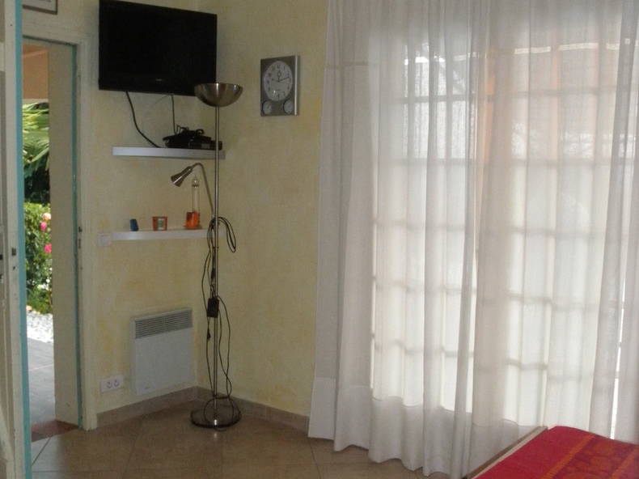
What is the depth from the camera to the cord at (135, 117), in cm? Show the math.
Edges: (124, 92), (156, 147)
True size parallel to the image plane ~ 35.7 cm
Apparent size = sqrt((156 - 124)**2 + (147 - 92)**2) = 64 px
Focal length ~ 690 px
Distance = focal length * true size / apparent size = 690 * 35.7 / 64 = 384.9 cm
